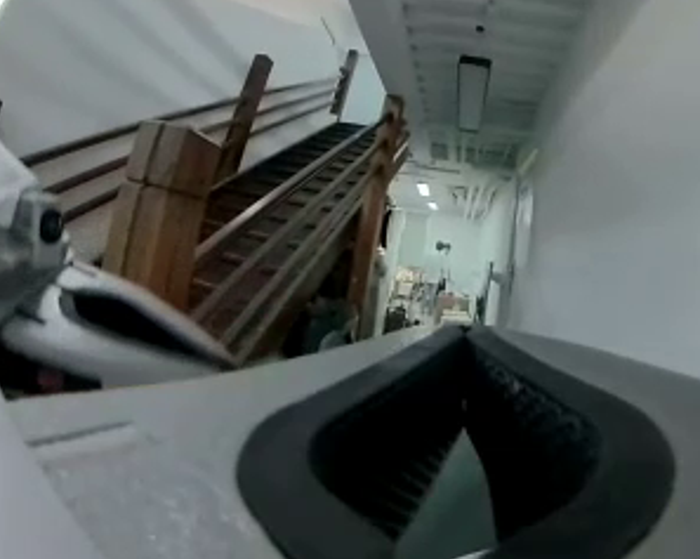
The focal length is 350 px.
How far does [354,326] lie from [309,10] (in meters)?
3.010

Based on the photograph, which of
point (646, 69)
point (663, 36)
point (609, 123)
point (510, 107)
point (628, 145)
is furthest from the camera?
point (510, 107)

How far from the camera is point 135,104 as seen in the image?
2691 mm

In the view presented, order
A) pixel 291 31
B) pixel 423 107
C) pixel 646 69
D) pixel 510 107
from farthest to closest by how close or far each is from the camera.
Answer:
pixel 291 31 > pixel 423 107 > pixel 510 107 > pixel 646 69

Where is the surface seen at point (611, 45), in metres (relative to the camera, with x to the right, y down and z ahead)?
(1.081, -0.935, 1.007)

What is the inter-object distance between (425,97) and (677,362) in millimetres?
3221

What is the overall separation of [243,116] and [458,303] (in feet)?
10.448

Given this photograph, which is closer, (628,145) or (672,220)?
(672,220)

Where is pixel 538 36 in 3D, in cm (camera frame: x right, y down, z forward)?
(114.7, -149.7, 167.7)

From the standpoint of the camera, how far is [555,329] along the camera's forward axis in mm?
1739

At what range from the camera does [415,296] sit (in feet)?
13.825

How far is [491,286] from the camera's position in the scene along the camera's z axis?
3.933 m

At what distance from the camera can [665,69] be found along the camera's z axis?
2.046ft

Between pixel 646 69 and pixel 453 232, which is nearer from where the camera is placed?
pixel 646 69

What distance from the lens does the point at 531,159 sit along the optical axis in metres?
2.800

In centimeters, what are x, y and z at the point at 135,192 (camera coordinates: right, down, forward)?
(-60.5, -20.0, 97.5)

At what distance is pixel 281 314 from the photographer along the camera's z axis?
6.498 feet

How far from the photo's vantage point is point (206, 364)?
0.177m

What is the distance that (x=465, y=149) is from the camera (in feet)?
11.947

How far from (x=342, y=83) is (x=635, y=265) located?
477.4 cm

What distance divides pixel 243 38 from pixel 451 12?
2.513 meters

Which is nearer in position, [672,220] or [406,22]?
[672,220]

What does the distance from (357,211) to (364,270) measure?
0.468 m
